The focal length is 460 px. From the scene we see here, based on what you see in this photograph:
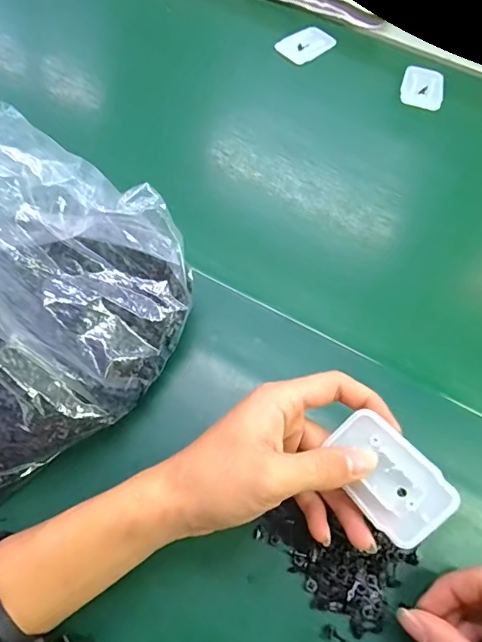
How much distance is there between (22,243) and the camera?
294 mm

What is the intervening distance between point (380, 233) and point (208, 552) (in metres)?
0.298

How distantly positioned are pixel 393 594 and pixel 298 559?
2.35 inches

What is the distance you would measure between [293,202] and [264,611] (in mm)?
323

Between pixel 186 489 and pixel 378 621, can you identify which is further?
pixel 378 621

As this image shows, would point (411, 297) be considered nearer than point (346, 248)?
No

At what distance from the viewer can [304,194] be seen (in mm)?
432

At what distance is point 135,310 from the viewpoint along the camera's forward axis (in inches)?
12.11

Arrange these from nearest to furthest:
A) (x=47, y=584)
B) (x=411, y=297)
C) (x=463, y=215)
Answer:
(x=47, y=584) < (x=463, y=215) < (x=411, y=297)

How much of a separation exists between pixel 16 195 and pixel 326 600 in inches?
12.45

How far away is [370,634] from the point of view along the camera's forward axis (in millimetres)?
273

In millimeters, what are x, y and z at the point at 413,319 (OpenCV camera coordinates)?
(372, -2, 998)

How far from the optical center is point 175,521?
23.9 cm

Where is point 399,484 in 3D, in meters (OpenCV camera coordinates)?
(0.086, 0.089, 0.252)

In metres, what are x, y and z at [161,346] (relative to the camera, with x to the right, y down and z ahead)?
(-0.054, 0.017, 0.313)

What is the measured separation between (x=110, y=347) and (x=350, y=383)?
15.1 centimetres

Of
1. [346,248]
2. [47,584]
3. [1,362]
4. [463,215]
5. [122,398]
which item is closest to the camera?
[47,584]

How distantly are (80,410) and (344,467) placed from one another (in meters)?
0.158

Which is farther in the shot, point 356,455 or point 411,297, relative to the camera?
point 411,297

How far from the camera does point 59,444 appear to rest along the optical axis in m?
0.286

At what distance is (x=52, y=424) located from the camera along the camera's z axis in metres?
0.279

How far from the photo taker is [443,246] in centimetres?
92.2

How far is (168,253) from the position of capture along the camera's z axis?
12.35 inches
